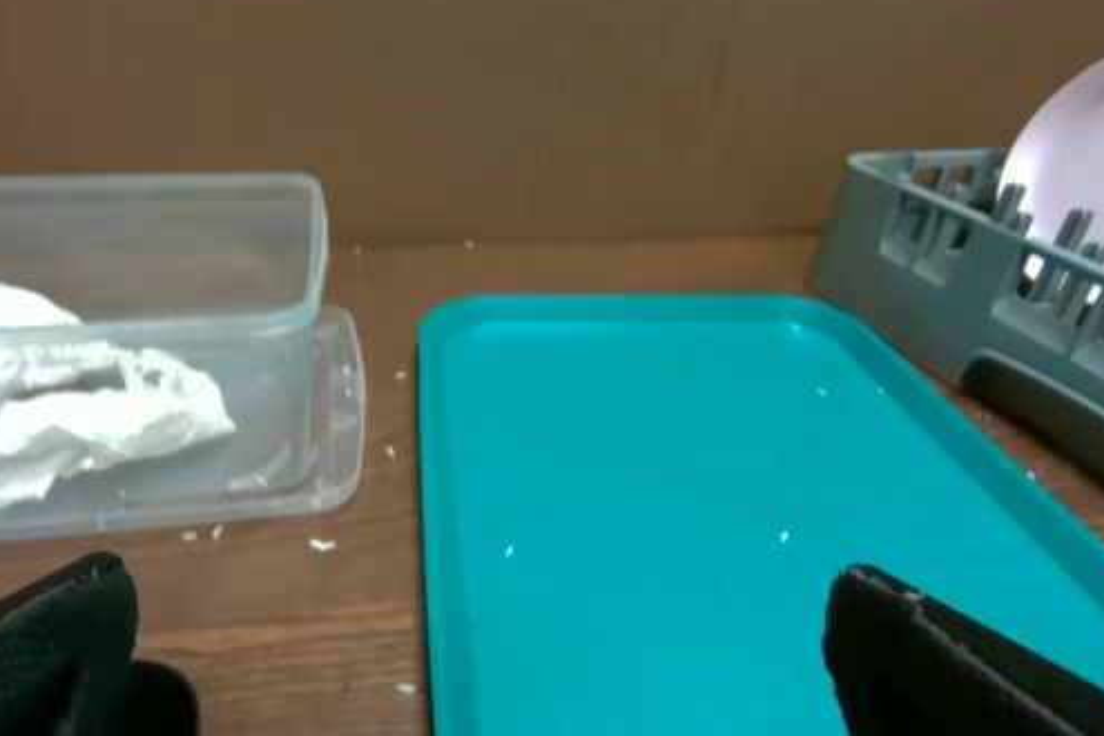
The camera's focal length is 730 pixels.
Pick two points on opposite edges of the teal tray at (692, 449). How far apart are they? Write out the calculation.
Actual span ≈ 30.6 cm
Opposite edges: (424, 516), (1071, 516)
Span in pixels = 1071 - 424 = 647 px
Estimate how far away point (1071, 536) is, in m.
0.333
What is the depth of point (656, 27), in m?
0.565
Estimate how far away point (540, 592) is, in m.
0.302
